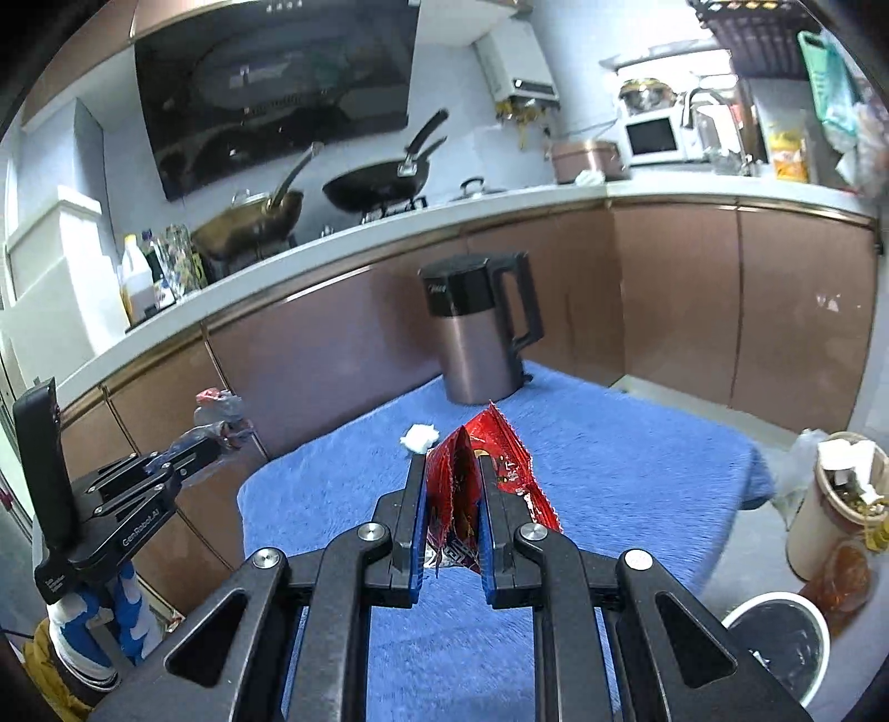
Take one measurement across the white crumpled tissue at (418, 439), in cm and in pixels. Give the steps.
Actual span ≈ 5.5 cm
Opposite edges: (408, 451), (433, 425)
Span in pixels = √((433 - 408)² + (451 - 425)²) = 36 px
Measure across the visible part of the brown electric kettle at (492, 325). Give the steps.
Actual span ≈ 17.6 cm
Opposite edges: (437, 338), (539, 314)
Span in pixels = √((539 - 437)² + (338 - 314)²) = 105 px
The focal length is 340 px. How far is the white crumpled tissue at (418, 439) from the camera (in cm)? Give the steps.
Distance = focal length · actual span / span in pixels = 340 · 5.5 / 36 = 51.9 cm
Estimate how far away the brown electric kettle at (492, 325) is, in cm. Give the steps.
Distance = focal length · actual span / span in pixels = 340 · 17.6 / 105 = 57.0 cm
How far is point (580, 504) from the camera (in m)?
0.35
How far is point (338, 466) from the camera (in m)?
0.53
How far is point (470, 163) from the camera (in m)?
1.26
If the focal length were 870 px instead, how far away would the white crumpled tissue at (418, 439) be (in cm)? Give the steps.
Distance = focal length · actual span / span in pixels = 870 · 5.5 / 36 = 132.9 cm
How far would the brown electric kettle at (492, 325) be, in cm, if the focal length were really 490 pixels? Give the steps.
Distance = focal length · actual span / span in pixels = 490 · 17.6 / 105 = 82.1 cm
